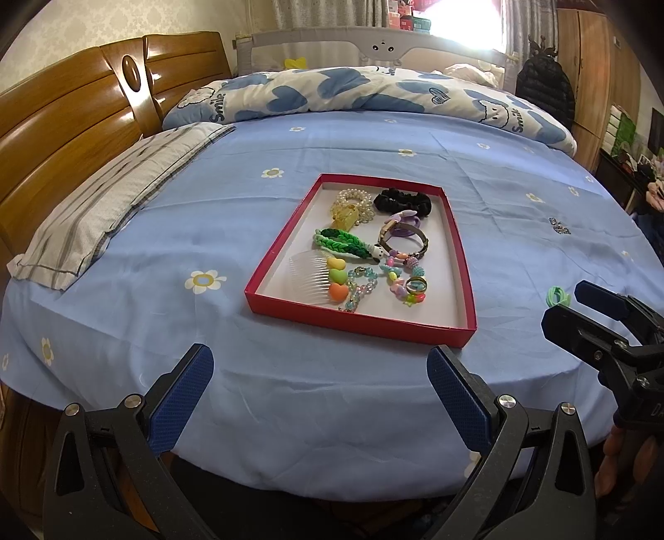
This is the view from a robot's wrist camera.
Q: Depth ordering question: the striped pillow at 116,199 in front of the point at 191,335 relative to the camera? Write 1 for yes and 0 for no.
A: 0
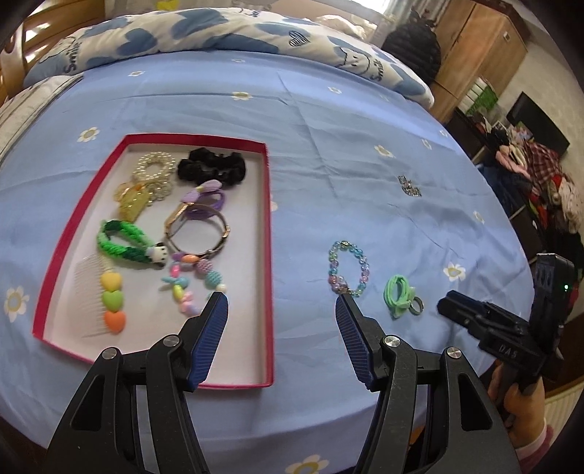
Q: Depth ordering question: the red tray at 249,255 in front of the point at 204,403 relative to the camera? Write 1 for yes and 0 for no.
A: 0
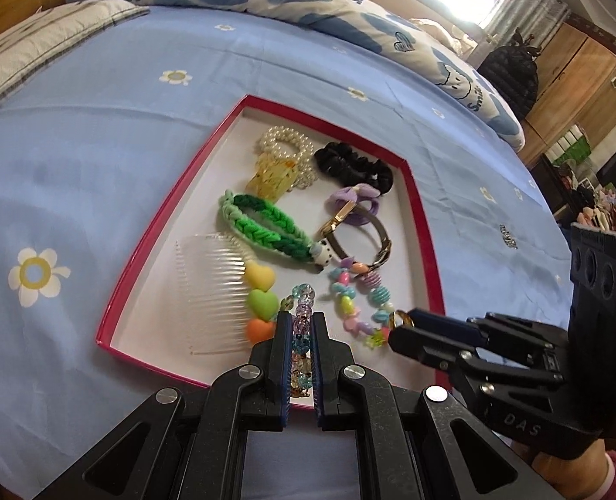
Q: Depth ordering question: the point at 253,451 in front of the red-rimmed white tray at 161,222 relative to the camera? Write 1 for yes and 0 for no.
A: 1
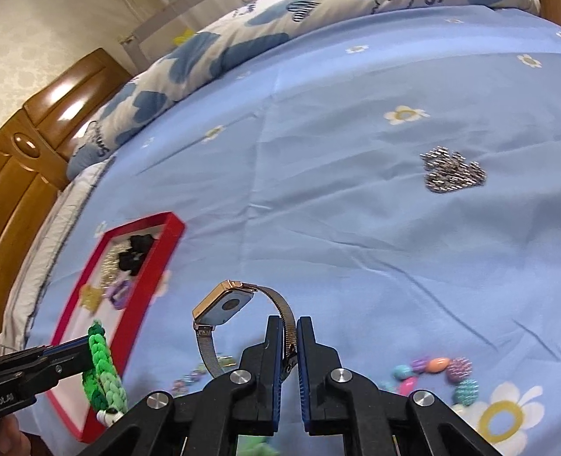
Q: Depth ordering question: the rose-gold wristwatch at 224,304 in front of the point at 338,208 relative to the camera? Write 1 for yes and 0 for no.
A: 1
